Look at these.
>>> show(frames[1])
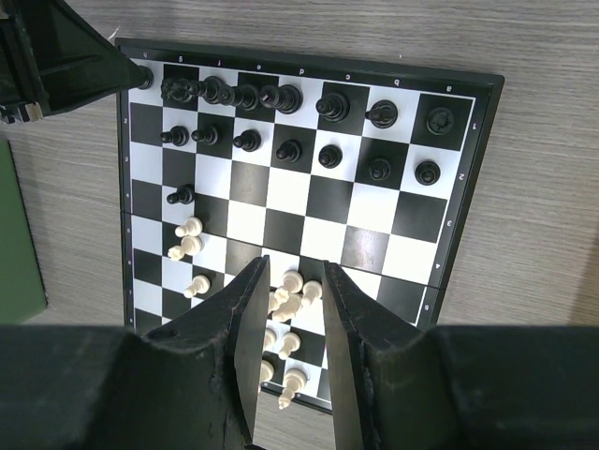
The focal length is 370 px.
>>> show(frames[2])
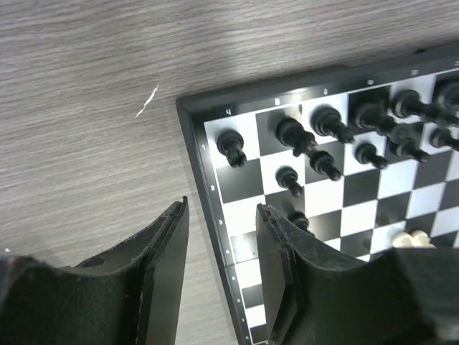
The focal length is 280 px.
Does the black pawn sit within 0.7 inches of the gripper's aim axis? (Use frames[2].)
yes
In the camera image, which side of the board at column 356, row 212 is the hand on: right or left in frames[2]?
left
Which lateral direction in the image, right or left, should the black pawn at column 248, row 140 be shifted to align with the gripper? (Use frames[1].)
right
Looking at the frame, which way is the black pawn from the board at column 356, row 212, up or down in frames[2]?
up
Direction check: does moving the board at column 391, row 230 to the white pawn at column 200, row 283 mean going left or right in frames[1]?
left
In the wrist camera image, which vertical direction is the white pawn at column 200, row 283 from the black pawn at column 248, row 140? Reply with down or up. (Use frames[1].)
down
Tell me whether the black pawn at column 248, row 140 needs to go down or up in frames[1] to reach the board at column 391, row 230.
down
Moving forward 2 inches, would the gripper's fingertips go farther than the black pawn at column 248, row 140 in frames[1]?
no
